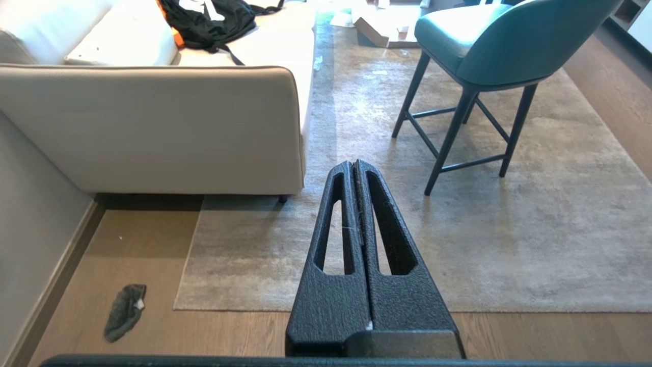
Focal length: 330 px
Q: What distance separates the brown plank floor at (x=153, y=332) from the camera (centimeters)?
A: That's 107.0 cm.
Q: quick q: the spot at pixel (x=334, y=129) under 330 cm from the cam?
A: yes
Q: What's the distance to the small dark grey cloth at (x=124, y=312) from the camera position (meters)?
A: Around 1.095 m.
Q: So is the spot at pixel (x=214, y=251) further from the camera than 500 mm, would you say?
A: yes
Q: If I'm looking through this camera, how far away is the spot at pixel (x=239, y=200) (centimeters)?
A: Depth: 136.9 cm.
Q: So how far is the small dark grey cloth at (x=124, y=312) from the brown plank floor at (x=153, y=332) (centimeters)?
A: Just about 12.6 cm.
